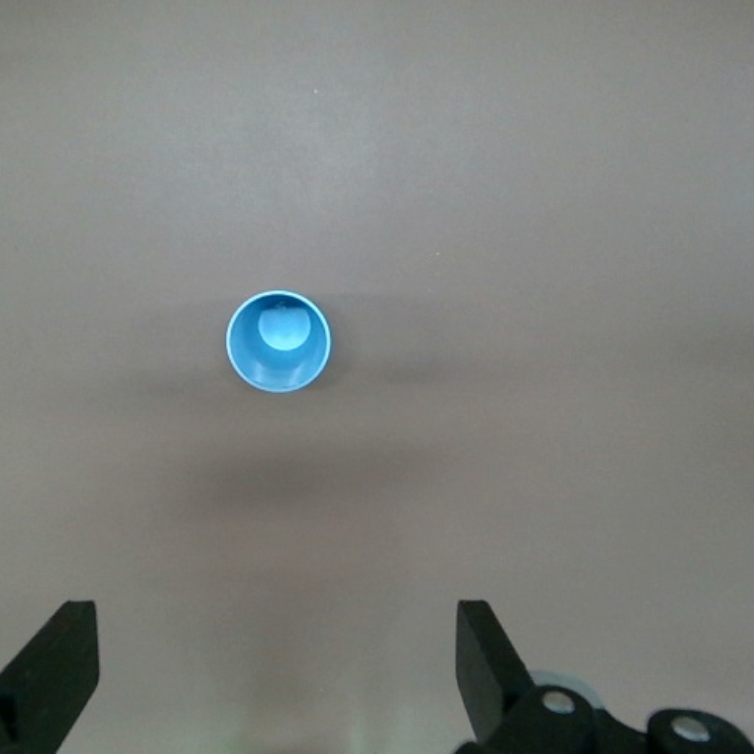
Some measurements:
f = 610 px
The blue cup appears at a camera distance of 56.2cm.
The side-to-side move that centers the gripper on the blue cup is 2.6cm left.
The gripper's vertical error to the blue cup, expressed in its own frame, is 7.6cm up.
